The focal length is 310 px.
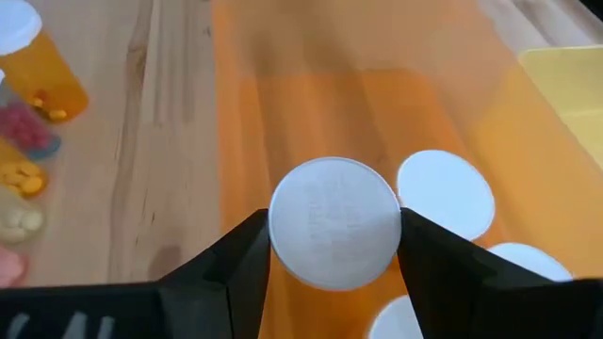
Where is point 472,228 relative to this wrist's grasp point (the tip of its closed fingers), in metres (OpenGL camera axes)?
(0.054, -0.004, -0.010)

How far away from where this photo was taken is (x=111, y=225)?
17.9 cm

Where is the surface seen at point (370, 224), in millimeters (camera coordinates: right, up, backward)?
(19, -17, -94)

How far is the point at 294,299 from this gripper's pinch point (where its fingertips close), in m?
0.08

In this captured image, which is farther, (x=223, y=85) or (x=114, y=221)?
(x=223, y=85)

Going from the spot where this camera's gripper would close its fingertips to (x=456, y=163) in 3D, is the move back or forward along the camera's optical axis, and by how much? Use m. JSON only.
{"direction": "forward", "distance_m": 0.025}

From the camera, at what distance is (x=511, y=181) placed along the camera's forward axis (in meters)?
0.20

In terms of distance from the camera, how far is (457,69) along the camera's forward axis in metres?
0.26

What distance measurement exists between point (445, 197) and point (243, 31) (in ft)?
0.77

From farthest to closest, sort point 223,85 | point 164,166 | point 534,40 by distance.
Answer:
point 534,40, point 223,85, point 164,166

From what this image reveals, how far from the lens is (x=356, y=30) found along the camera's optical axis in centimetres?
24.5

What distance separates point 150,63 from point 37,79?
83 mm

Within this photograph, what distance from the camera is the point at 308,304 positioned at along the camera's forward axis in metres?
0.17

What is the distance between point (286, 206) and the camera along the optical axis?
0.10m

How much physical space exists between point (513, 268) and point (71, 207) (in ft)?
0.72

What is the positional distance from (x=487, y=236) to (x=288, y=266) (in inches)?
6.47

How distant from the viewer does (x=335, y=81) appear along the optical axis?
0.26 meters

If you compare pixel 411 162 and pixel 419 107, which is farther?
pixel 419 107

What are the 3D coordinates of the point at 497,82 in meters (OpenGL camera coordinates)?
(0.130, 0.060, -0.207)

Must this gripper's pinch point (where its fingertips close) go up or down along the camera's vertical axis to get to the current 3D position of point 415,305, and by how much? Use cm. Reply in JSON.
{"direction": "down", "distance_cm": 2.0}

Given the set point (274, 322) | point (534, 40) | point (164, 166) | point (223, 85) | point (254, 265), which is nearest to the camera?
point (254, 265)

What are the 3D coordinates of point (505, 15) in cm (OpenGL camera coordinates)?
(22.2, 17.4, -34.0)

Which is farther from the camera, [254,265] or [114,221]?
[114,221]

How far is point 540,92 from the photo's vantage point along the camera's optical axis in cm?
17.8

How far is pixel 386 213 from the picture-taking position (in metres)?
0.10

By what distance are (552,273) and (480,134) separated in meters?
0.13

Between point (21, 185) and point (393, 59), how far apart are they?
0.914ft
